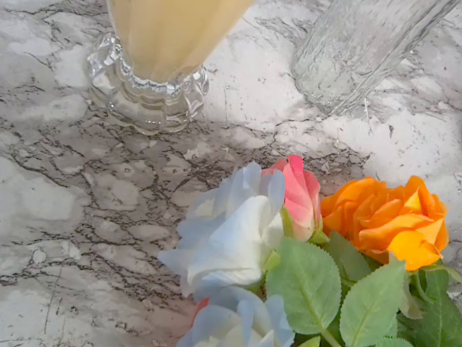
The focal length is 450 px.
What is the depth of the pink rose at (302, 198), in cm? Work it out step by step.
Physical span ≈ 4.2 cm
Edges: (288, 158), (314, 232)
Apparent span = √((314 - 288)² + (232 - 158)²) = 78 px
Depth = focal length × physical span / apparent span = 450 × 4.2 / 78 = 24.2 cm
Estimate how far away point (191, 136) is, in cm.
34.2
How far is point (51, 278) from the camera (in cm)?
26.7
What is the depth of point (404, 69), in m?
0.486
